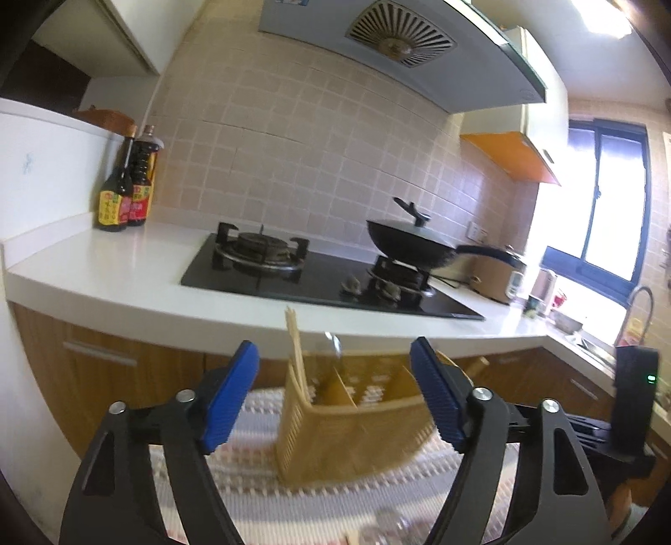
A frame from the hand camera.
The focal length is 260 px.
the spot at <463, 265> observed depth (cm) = 122.3
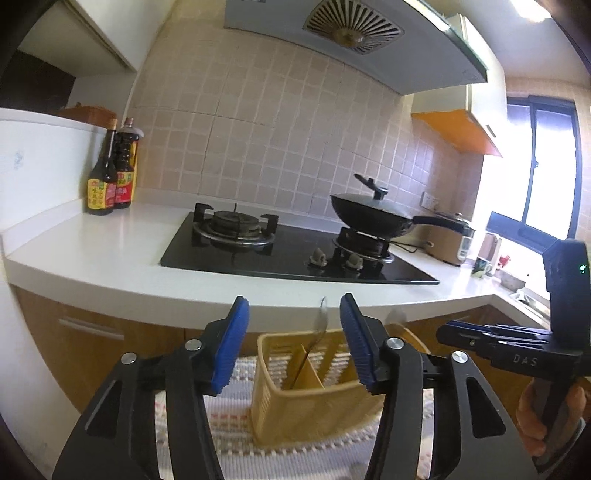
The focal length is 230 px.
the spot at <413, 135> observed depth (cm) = 97.8
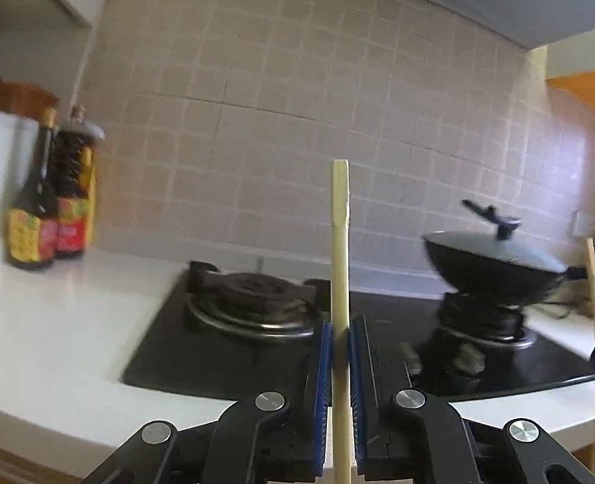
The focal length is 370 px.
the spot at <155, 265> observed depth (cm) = 72.3
